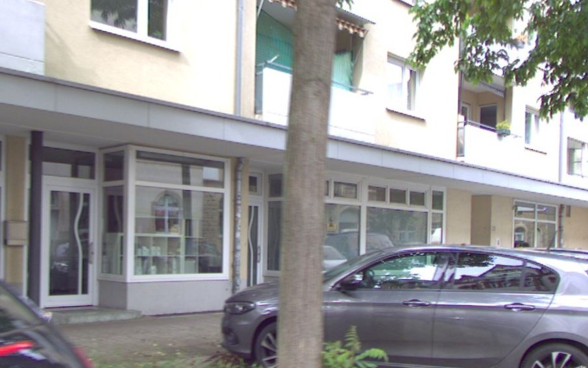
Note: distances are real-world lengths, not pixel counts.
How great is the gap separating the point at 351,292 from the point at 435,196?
42.4 feet

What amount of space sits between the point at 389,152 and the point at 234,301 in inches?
304

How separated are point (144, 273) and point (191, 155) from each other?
2359 mm

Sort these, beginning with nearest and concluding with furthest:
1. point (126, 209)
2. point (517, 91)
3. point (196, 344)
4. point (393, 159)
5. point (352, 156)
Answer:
point (196, 344), point (126, 209), point (352, 156), point (393, 159), point (517, 91)

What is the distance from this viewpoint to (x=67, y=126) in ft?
31.5

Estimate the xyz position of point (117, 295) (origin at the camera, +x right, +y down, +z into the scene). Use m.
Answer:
(-3.10, 1.87, 10.88)

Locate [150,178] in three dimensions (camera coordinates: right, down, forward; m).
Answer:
(-2.65, -0.12, 11.68)

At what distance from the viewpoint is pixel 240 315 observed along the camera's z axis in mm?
7063

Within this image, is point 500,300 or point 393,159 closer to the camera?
point 500,300

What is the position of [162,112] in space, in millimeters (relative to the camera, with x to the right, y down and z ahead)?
(-1977, -1037, 9617)

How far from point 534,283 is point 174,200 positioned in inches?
281

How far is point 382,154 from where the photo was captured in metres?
14.1

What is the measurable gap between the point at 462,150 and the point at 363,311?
1363 centimetres

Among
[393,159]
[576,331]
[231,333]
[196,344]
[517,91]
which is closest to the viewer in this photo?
[576,331]

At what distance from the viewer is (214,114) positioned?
10.4 meters

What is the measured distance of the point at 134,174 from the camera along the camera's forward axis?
35.8 ft

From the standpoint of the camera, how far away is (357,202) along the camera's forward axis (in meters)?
15.8

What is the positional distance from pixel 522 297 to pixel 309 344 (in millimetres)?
2084

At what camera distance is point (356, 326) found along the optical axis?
557cm

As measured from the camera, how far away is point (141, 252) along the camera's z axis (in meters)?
11.5

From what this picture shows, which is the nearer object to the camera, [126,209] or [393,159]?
[126,209]

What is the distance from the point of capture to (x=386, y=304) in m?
6.68

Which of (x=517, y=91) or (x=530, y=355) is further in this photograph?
(x=517, y=91)
